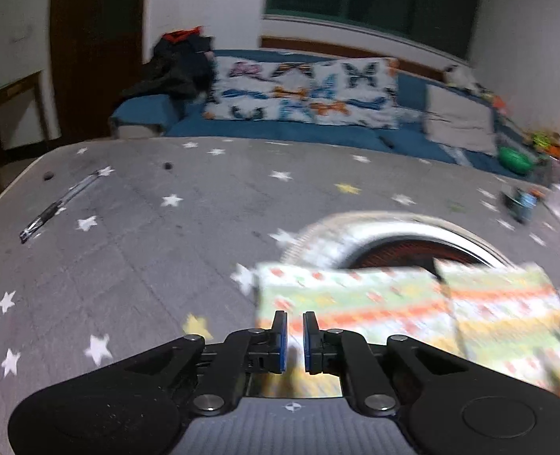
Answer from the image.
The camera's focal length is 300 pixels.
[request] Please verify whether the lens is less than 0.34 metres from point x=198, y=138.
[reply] no
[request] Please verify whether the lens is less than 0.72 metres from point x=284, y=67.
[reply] no
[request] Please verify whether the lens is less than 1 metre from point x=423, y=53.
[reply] no
